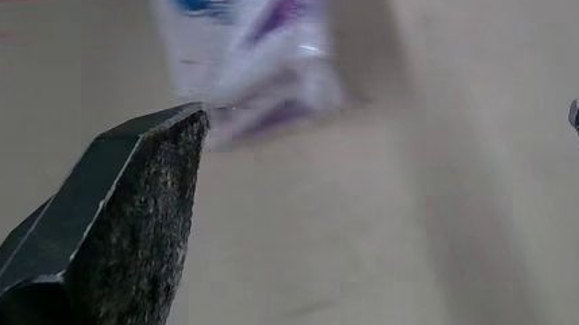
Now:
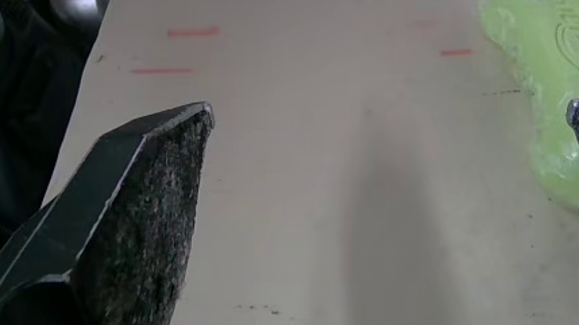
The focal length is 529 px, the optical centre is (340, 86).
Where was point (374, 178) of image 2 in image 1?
hidden
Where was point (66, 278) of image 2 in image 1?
on the gripper
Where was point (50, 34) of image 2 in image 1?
out of view
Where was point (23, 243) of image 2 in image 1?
on the gripper
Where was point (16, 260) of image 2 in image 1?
on the gripper
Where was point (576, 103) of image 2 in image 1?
on the gripper
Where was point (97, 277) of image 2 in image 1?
on the gripper
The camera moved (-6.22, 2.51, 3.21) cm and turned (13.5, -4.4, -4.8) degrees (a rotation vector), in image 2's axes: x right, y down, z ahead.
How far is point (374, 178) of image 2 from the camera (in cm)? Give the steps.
Match in image 1: hidden, so can't triangulate
Depth by eye ≈ 15.3 cm
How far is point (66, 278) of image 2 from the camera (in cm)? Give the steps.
Match in image 1: it moves with the camera, so can't triangulate
Depth by eye ≈ 5.5 cm
